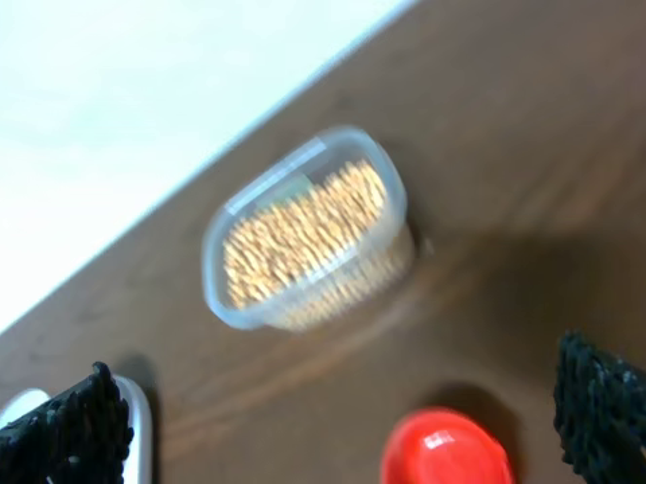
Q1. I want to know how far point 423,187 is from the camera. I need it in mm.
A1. 354mm from the camera.

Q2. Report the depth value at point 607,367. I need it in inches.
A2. Roughly 3.0in.

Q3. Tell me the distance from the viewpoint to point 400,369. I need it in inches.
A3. Estimated at 11.4in.

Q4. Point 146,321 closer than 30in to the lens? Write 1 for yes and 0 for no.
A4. 1

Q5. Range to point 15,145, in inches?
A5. Approximately 19.7in.

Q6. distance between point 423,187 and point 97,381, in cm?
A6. I get 30.1cm.

